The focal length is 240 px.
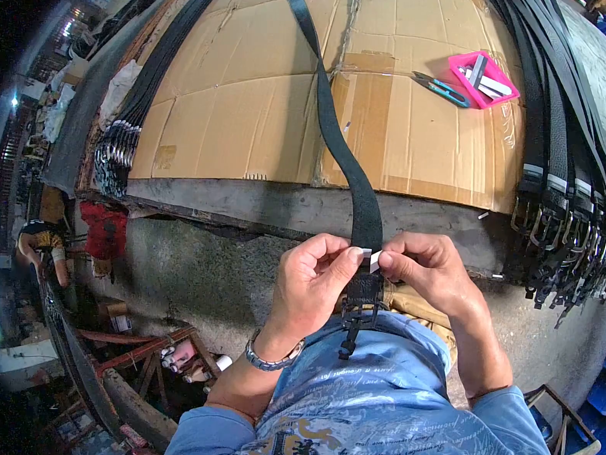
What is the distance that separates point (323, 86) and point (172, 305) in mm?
1609

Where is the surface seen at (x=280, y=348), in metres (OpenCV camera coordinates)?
(-0.027, 0.125, 0.224)

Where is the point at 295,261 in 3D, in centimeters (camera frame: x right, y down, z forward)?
(-0.7, 3.2, 22.6)

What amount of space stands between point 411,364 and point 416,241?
0.20m

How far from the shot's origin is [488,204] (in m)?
0.25

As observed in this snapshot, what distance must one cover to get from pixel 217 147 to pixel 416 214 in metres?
0.36

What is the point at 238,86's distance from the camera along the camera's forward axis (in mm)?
400

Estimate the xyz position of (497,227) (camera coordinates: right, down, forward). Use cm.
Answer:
(27.9, -0.2, 25.8)

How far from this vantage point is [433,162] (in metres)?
0.28

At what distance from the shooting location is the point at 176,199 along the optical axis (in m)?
0.43

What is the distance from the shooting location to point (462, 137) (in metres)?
0.27

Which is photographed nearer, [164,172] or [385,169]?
[385,169]

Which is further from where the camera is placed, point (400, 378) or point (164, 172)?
point (164, 172)

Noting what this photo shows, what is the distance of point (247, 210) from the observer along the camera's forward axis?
384 millimetres

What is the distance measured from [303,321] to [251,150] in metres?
0.29

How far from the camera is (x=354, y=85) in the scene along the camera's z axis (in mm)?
322

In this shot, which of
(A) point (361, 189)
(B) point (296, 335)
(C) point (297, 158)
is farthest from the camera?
(C) point (297, 158)

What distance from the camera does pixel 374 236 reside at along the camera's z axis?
235 millimetres

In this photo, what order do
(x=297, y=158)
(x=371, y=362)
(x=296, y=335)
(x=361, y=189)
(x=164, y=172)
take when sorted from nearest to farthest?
(x=296, y=335), (x=361, y=189), (x=371, y=362), (x=297, y=158), (x=164, y=172)

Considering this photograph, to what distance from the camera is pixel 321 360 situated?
0.33 metres

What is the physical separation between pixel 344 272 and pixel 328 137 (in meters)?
0.17

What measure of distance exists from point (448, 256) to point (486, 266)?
0.14m

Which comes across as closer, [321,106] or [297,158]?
[321,106]
